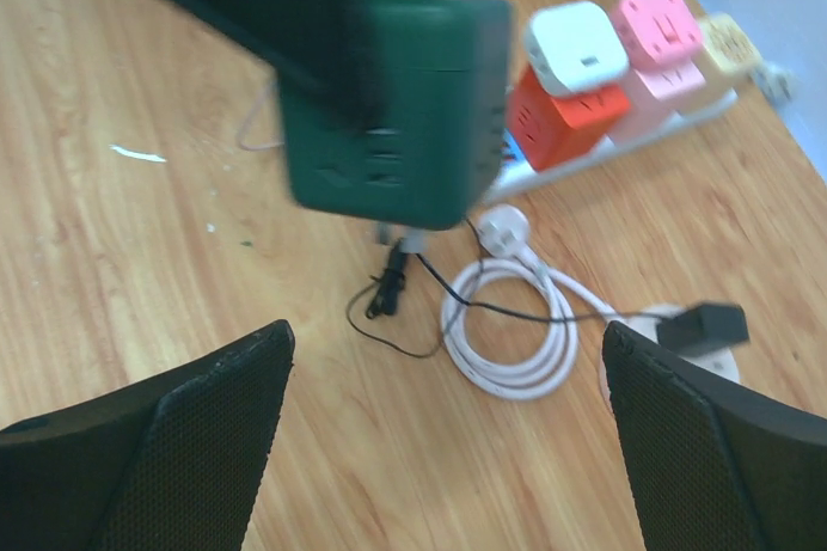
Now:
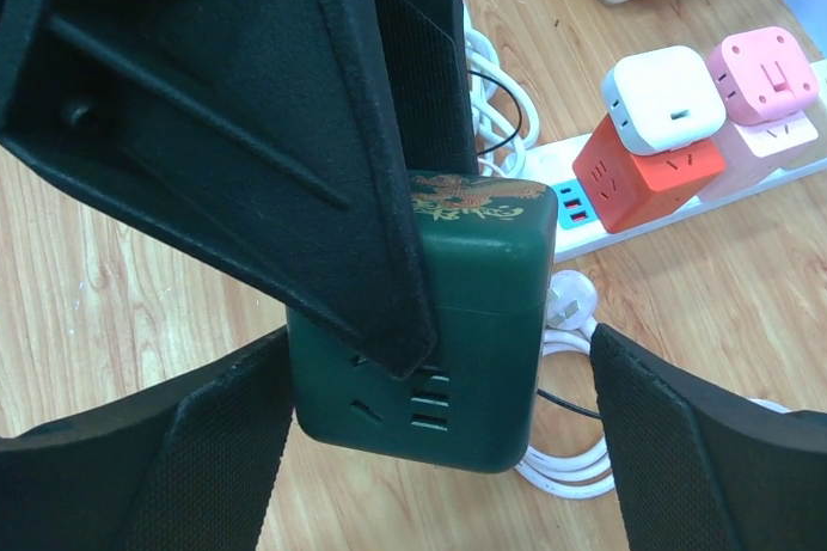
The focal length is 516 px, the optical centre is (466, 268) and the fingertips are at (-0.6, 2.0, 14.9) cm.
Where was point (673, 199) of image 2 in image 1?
[589, 137]
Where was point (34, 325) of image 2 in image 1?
out of view
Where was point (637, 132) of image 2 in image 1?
[554, 75]
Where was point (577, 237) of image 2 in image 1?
[509, 176]
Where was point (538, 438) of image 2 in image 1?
[485, 350]
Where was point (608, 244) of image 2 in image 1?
[537, 185]
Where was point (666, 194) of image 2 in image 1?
[582, 131]
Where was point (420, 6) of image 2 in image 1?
out of view
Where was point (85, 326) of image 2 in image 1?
[48, 277]
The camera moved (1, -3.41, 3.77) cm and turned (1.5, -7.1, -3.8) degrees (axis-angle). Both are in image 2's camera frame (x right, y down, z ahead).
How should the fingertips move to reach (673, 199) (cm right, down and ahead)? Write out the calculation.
In image 1: (589, 137)
Lens distortion: small
Corrected for the turn = (589, 137) rotated by (-1.5, 7.1, 3.8) degrees = (666, 157)
Parallax in y = 157 - 199 = -42 px
Pixels from centre = 157 - 268 = -111 px
Depth = (focal length * move down - pixels from centre * move ahead) / parallax = (516 * (-3.41) - (-111) * 3.77) / (-42) = (-1759.56 - (-418.47)) / (-42) = -1341.09 / (-42) = 31.9 cm
Right of the camera = (x - centre x) * depth / focal length = (673 - 466) * 31.9 / 516 = 12.8 cm
Down from the camera = (y - centre y) * depth / focal length = (199 - 268) * 31.9 / 516 = -4.3 cm
Offset = (right, down, depth) - fingertips = (12.8, -4.3, 31.9) - (-0.6, 2.0, 14.9) = (13.4, -6.3, 17.0) cm
Between the fingers? no
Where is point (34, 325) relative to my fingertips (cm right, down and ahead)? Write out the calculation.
In image 1: out of view, so can't triangulate
Depth by eye: about 28.3 cm
Right of the camera: about -24.0 cm
Down from the camera: about 3.2 cm
Offset = (right, down, depth) - fingertips = (-24.0, 3.2, 28.3) - (-0.6, 2.0, 14.9) = (-23.4, 1.2, 13.4) cm
Between the fingers? no
